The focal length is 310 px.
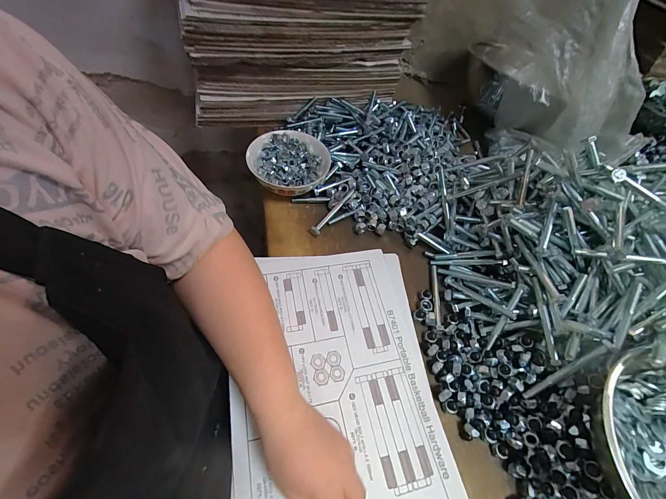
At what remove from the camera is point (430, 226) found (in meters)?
0.49

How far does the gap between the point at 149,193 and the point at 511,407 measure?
0.42 meters

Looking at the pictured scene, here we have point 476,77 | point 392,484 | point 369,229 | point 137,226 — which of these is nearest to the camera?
point 137,226

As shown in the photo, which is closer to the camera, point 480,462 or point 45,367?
point 45,367

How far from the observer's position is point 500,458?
1.120ft

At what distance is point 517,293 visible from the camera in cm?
38.9

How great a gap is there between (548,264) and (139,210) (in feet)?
1.50

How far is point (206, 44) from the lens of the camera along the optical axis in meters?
0.47

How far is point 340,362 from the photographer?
370 millimetres

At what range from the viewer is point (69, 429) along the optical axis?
0.15 metres

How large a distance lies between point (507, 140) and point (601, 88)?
0.504 ft

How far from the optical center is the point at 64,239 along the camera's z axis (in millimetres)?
147

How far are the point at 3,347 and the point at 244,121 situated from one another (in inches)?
21.03

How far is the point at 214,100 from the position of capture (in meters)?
0.54

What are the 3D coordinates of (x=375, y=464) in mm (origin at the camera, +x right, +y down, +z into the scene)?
(44, 223, 317)

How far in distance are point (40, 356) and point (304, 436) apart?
7.87 inches

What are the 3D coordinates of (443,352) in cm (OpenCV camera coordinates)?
(14.2, 13.2, 39.4)

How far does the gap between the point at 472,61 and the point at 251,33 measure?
52.0 cm

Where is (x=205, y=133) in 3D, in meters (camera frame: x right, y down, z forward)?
(-0.374, -0.341, 0.897)

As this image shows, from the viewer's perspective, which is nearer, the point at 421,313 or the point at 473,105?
the point at 421,313

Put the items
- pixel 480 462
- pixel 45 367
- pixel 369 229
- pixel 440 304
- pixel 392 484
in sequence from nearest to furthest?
pixel 45 367
pixel 392 484
pixel 480 462
pixel 440 304
pixel 369 229

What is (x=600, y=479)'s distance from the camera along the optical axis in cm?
29.9

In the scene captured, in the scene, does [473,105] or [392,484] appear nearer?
[392,484]
